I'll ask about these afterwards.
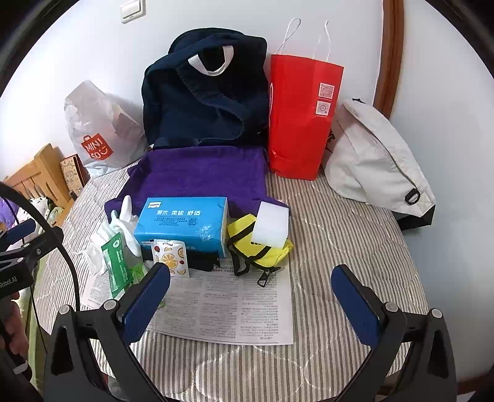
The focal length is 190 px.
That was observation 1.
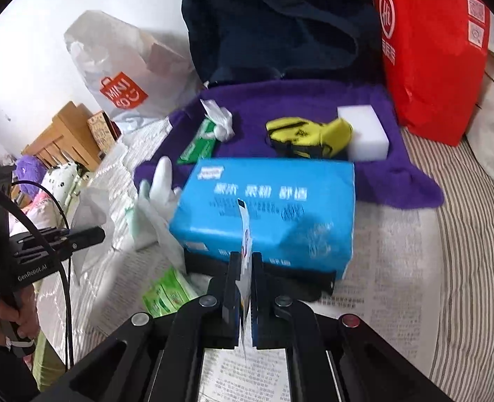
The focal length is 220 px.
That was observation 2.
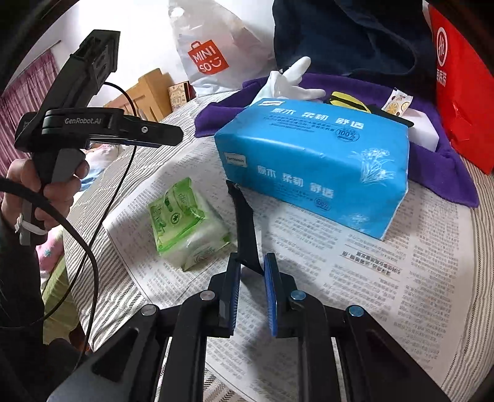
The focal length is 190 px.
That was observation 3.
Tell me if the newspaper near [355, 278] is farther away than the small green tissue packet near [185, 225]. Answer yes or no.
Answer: No
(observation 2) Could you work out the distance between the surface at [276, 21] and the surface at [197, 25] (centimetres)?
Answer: 16.0 cm
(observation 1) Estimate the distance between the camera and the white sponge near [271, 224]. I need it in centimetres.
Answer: 28.7 cm from the camera.
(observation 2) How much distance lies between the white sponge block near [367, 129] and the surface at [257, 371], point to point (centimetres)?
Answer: It comes to 26.7 cm.
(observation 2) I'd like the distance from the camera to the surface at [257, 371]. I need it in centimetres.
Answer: Depth: 13.8 cm.
